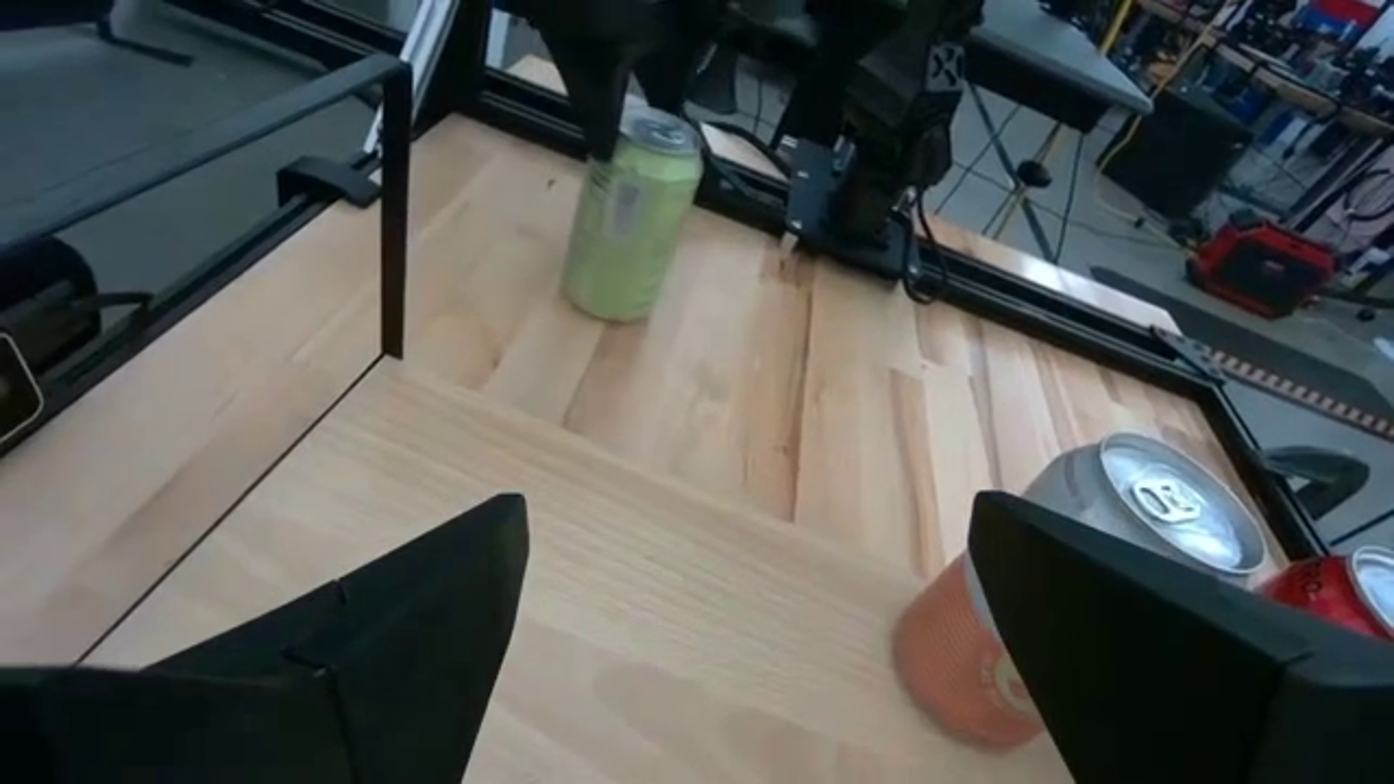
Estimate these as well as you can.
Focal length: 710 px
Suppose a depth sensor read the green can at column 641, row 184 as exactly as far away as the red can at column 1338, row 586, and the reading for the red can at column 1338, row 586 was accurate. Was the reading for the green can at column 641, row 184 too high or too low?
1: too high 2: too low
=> 2
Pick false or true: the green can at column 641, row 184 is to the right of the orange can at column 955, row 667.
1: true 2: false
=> 2
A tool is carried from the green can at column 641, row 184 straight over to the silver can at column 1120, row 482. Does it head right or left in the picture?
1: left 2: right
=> 2
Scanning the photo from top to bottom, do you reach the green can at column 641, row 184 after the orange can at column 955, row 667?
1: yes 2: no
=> 2
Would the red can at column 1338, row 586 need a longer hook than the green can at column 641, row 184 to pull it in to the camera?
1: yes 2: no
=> 2
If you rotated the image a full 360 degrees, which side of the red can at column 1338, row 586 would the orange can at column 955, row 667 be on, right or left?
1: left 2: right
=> 1
